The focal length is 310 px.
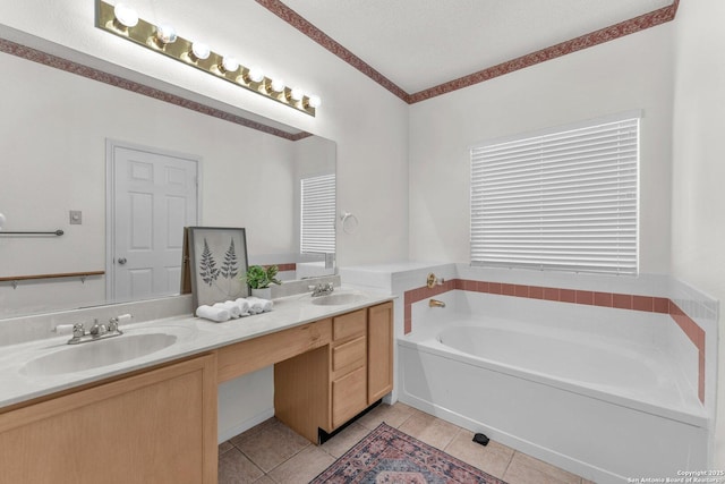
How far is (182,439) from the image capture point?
1148 mm

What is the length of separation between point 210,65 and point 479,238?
2.42 meters

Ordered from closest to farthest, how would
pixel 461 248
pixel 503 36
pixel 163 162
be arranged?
pixel 163 162, pixel 503 36, pixel 461 248

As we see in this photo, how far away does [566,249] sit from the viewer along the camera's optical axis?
2424 mm

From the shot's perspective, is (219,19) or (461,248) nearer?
(219,19)

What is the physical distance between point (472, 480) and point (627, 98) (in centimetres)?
264

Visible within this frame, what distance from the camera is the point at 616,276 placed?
2238mm

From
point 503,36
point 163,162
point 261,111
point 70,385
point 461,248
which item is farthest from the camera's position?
point 461,248

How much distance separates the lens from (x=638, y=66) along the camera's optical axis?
2.15 metres

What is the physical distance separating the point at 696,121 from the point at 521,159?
3.65ft

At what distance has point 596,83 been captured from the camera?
2291mm

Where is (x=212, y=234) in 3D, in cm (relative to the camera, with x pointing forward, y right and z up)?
(171, -82, 4)

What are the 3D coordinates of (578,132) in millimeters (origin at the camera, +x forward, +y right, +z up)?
(2373, 1640, 835)

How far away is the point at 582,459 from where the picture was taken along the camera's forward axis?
160 centimetres

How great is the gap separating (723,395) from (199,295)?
2.26 meters

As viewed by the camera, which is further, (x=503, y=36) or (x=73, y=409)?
(x=503, y=36)

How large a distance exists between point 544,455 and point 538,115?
7.82 ft

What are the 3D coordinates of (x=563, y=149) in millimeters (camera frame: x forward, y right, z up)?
(2428, 1563, 722)

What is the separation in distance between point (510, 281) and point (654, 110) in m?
1.53

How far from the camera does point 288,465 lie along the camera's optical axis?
1.68m

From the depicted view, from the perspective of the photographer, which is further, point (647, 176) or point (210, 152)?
point (647, 176)

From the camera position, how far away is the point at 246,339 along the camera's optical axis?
4.39 feet

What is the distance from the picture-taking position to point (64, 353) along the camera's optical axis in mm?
1140
